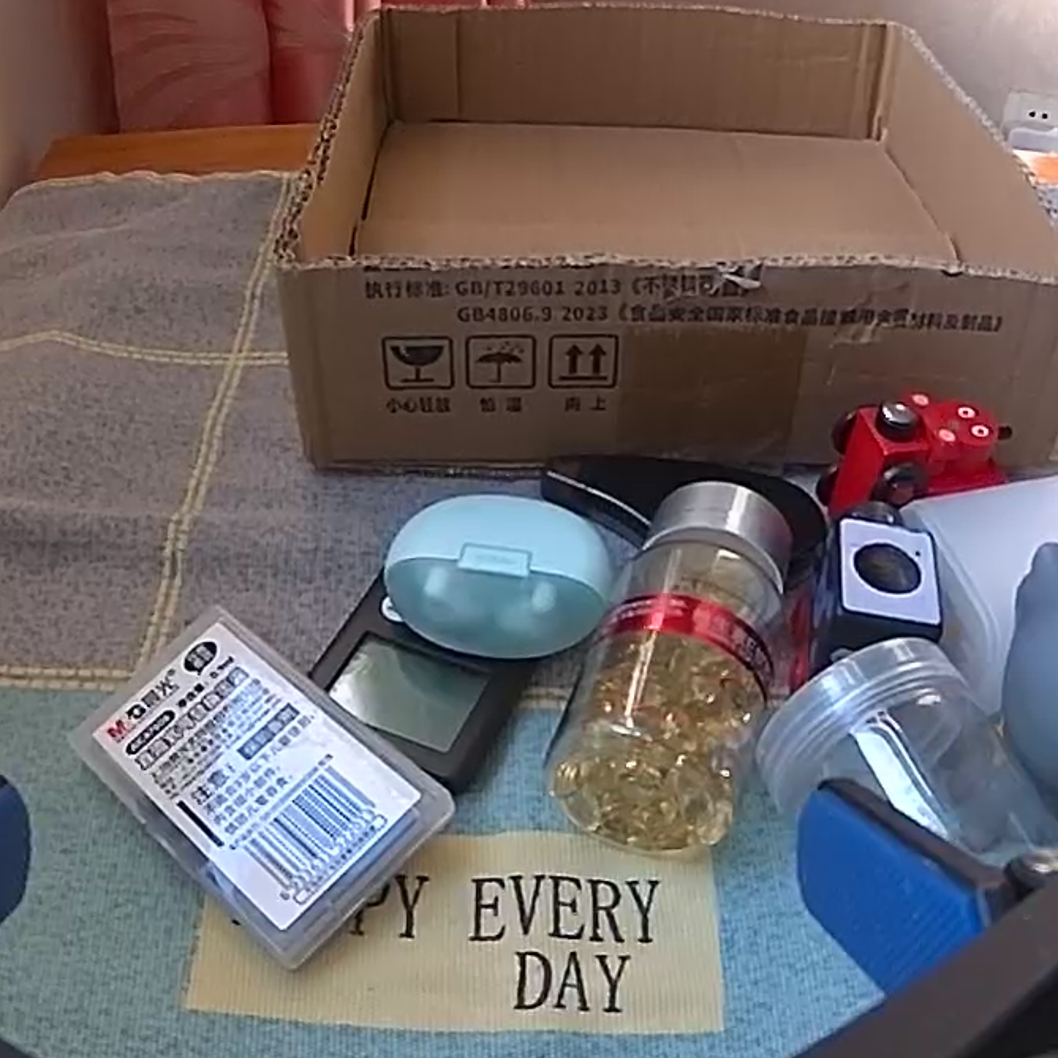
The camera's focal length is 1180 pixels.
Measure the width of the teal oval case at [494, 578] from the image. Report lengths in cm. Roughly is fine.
About 6 cm

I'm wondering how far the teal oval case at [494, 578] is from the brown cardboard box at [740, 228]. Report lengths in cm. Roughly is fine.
About 24 cm

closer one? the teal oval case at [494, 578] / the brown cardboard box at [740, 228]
The teal oval case

